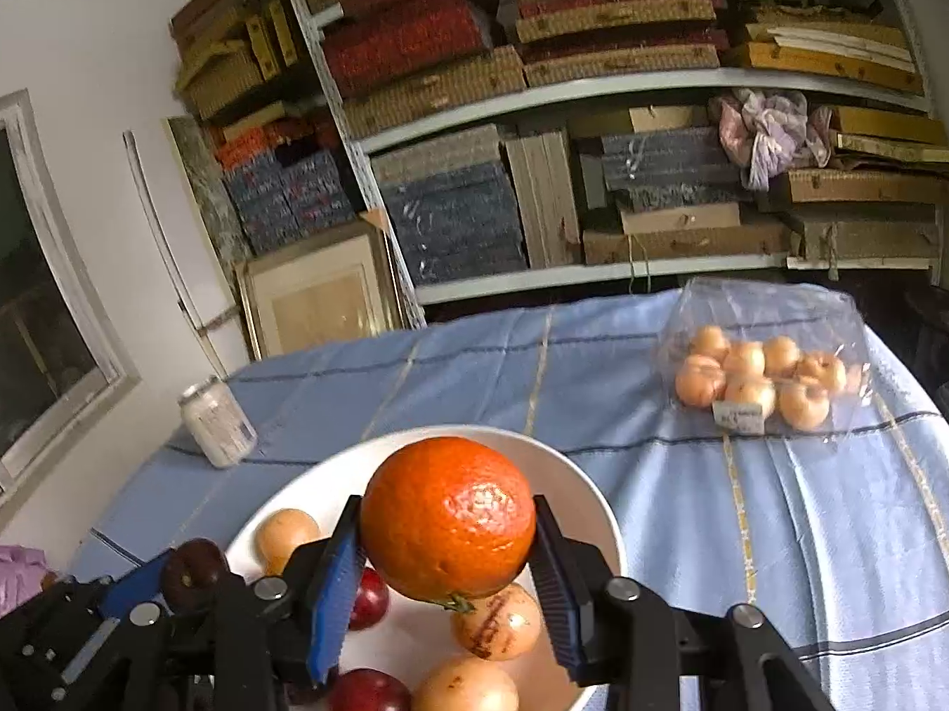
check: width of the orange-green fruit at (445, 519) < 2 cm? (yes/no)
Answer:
no
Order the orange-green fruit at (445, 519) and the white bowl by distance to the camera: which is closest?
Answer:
the orange-green fruit
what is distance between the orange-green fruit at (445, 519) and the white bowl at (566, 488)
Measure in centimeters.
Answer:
16.9 cm
